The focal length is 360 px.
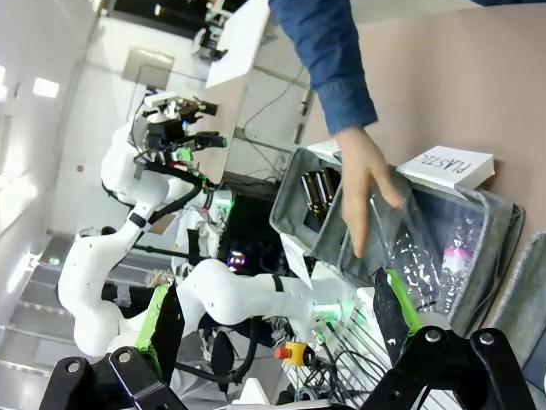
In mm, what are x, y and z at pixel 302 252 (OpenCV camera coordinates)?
(63, 101, 771)

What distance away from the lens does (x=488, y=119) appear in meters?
0.510

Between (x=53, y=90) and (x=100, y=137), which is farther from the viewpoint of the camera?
(x=100, y=137)

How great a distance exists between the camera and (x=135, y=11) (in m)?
5.176

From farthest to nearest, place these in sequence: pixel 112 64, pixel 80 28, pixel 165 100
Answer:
pixel 112 64 → pixel 80 28 → pixel 165 100

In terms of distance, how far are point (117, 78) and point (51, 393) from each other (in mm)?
6136

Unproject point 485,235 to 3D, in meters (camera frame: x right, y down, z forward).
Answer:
(0.259, 0.038, 0.391)

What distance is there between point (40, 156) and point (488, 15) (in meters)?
4.967

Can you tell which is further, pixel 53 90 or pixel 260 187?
pixel 53 90

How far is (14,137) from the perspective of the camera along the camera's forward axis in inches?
117.42

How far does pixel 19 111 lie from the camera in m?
2.968

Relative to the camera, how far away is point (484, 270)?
412mm

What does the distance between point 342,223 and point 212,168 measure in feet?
4.723

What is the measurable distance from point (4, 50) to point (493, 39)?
3.240m

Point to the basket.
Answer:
(534, 272)

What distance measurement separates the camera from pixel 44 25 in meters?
2.938

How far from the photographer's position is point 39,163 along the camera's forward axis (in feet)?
13.374

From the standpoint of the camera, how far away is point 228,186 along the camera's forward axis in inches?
79.83
